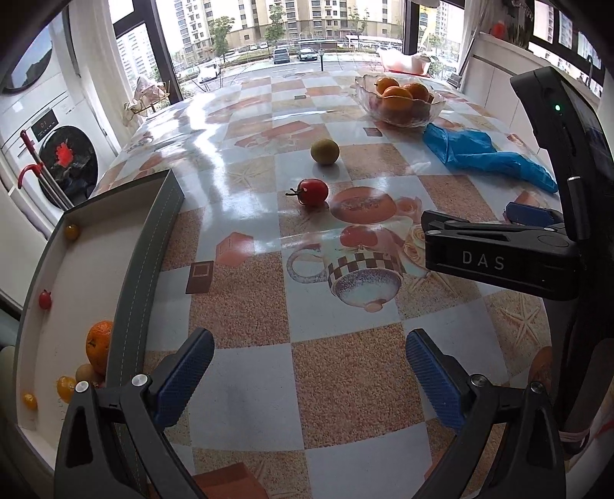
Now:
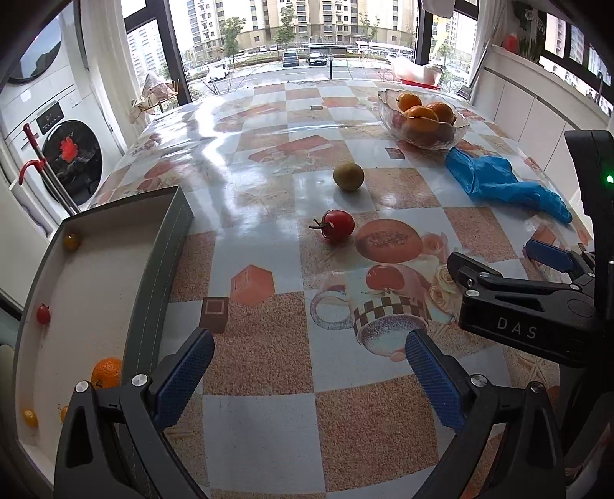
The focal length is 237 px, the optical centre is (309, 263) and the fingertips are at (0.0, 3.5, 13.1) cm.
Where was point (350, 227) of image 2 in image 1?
[324, 193]
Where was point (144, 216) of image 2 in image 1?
[138, 201]
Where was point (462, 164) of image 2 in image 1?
[438, 138]
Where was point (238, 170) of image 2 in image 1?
[225, 155]
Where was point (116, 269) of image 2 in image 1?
[113, 250]
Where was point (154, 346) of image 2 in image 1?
[145, 311]
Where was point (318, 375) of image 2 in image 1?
[294, 326]
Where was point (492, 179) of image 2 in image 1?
[469, 150]
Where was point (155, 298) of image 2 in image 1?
[147, 268]
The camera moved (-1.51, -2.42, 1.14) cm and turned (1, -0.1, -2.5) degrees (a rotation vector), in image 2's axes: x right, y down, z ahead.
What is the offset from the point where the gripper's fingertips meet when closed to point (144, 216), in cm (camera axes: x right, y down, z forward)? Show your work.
Match in image 1: (138, 201)
Lens distortion: too large to triangulate
Depth ≈ 18.5 cm
Right of the camera ≈ -15.9 cm
Down from the camera ≈ -4.5 cm
From the fingertips = (right, down, depth) - fingertips = (-15.9, -4.5, 18.5) - (0.0, 3.5, 13.1) = (-15.9, -8.0, 5.4) cm
Between the fingers? no
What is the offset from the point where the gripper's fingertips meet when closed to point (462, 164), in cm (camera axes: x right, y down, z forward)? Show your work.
Match in image 1: (438, 138)
Lens distortion: too large to triangulate
Depth ≈ 20.3 cm
Right of the camera ≈ 16.7 cm
Down from the camera ≈ -10.7 cm
From the fingertips = (right, down, depth) - fingertips = (16.7, -10.7, 20.3) - (0.0, 3.5, 13.1) = (16.7, -14.2, 7.2) cm
Between the fingers? no
